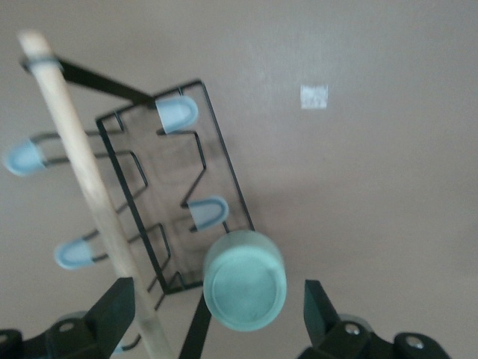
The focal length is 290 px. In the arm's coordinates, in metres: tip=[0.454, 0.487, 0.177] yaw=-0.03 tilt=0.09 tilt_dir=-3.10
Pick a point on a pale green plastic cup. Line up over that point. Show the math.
Pale green plastic cup: pixel (246, 280)
Where the gripper would land: (229, 260)
Error right in the image ≈ 0.012 m
Error up in the image ≈ -0.015 m
Image right, in the arm's axes = (cos(yaw), sin(yaw)) = (cos(-0.03), sin(-0.03)) = (1.000, -0.030)
Image up, in the arm's axes = (-sin(yaw), cos(yaw)) = (0.030, 1.000)
Move = error right * image right + error up * image up = 0.012 * (1.000, -0.030) + (-0.015) * (0.030, 1.000) = (0.012, -0.015) m
Target = tip + move = (0.454, 0.487) + (0.012, -0.015) = (0.466, 0.472) m
Distance to move = sqrt(0.012^2 + (-0.015)^2) = 0.019 m
Lined up already (within 0.02 m)? 0.019 < 0.02, so yes
